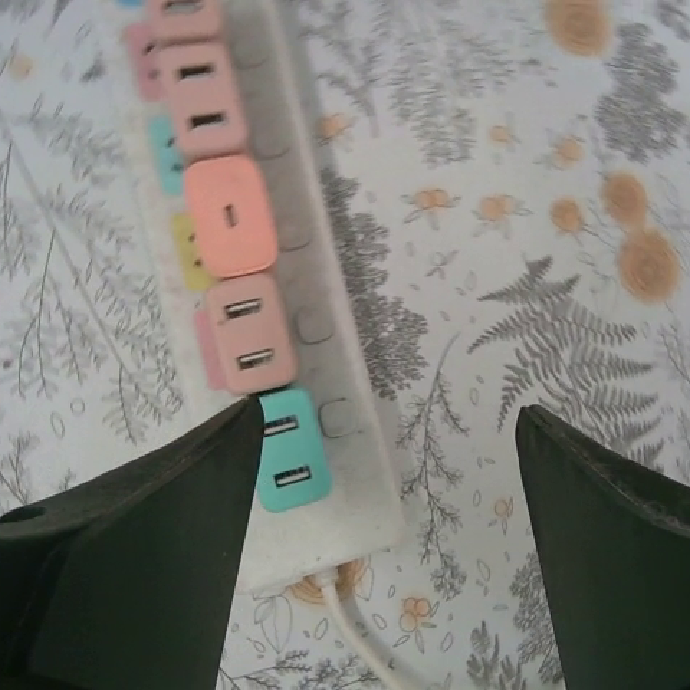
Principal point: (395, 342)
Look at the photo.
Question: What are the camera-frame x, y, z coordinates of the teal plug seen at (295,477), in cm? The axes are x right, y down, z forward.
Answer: (-3.6, 4.9, 20.4)

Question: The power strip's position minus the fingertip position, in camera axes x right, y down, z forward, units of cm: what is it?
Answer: (-2.6, 6.1, 9.0)

